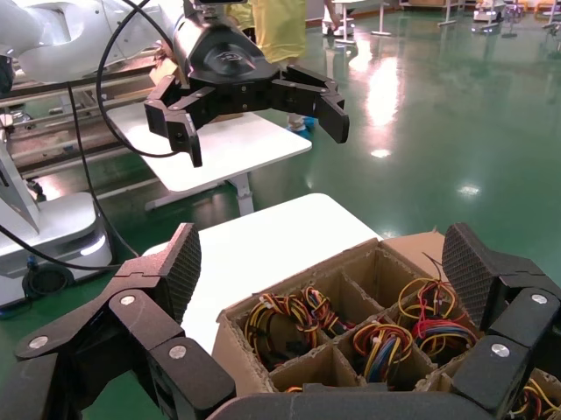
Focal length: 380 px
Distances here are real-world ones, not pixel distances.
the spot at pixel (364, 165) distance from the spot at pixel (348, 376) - 2195 millimeters
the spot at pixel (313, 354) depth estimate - 413 millimeters
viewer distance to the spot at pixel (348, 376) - 398 millimeters
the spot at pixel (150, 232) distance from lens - 1966 millimeters
